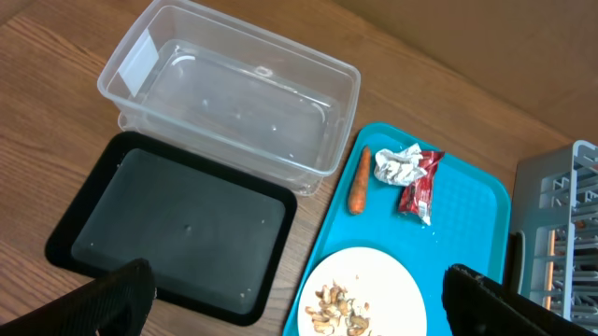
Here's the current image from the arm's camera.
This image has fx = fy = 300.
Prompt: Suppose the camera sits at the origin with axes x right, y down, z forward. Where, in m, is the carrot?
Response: (0.090, 0.039, 0.473)

